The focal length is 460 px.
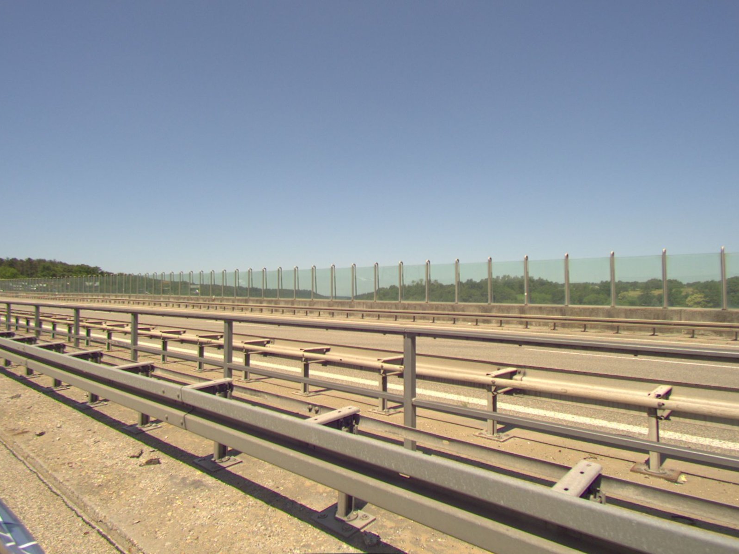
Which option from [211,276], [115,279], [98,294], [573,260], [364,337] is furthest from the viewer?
[98,294]

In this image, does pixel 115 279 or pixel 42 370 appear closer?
pixel 42 370

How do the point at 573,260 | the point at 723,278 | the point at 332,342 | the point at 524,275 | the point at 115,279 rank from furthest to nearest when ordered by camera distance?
the point at 115,279, the point at 524,275, the point at 573,260, the point at 723,278, the point at 332,342

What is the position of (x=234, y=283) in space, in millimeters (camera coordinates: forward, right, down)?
(40309, -11897, 589)

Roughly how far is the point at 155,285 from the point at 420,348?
4528 cm

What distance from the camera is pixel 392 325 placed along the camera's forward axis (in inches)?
1044

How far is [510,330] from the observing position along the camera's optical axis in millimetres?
22387

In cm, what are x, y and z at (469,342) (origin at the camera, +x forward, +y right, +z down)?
(1589, 343, 218)

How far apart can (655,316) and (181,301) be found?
4092 centimetres

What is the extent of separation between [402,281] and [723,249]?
15.9 metres

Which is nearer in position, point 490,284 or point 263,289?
point 490,284

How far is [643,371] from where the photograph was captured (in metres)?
9.75

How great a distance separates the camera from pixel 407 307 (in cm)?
2842

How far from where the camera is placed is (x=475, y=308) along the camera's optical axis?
1005 inches

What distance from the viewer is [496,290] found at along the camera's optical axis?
82.1 ft

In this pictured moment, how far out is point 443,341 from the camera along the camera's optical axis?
52.7ft

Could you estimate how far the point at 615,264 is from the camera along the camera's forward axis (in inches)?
842

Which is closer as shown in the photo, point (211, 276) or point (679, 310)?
point (679, 310)

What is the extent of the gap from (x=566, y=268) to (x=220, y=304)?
1192 inches

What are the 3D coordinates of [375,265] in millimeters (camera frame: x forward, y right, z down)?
(30210, 361, -755)

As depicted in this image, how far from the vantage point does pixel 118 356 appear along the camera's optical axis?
380 inches

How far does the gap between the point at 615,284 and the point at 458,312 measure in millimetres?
7970

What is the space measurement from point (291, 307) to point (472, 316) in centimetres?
1589
